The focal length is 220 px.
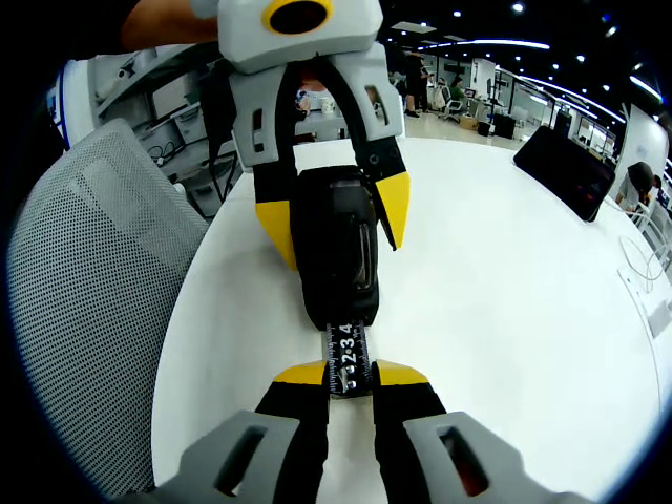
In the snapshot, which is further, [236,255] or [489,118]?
[489,118]

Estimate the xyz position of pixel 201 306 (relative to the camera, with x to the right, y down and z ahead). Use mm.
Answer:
(-123, 41, 159)

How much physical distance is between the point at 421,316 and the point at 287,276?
0.357ft

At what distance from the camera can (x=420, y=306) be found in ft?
0.500

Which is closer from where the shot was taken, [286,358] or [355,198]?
[355,198]

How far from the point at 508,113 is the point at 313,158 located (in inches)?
224.03

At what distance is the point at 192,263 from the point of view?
7.71 inches

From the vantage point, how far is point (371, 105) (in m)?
0.098

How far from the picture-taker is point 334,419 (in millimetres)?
102

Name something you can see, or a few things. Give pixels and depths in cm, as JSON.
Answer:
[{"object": "blade", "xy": [345, 358], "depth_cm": 11.6}]

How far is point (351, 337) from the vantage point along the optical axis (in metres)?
0.127

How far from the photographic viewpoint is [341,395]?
105mm

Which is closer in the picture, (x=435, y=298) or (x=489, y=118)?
(x=435, y=298)

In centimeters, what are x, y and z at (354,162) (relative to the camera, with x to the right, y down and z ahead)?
(1.6, -15.4, 33.5)

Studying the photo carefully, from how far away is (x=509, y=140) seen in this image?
320.3 centimetres

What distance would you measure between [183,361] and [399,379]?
15.4 cm

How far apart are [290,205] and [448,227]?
0.166 m

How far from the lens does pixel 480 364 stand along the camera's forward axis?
0.379 ft
